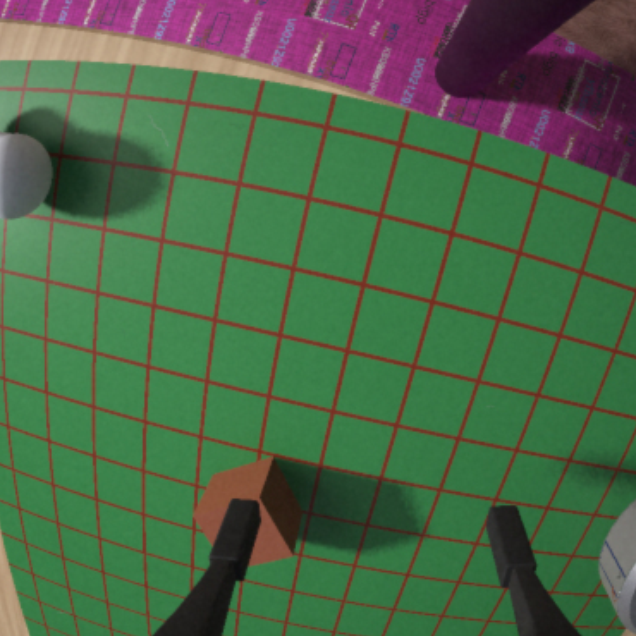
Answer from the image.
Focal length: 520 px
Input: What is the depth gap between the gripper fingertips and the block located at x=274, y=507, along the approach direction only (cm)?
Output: Around 3.8 cm forward.
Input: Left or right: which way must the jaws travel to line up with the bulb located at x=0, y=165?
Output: Left, that's it.
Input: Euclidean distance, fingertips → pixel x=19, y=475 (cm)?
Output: Looks like 18.8 cm.
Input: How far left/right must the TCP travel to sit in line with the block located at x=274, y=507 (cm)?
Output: Something like 3.7 cm to the left.
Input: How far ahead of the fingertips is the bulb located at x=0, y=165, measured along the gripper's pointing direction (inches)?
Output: 1.4 in forward.
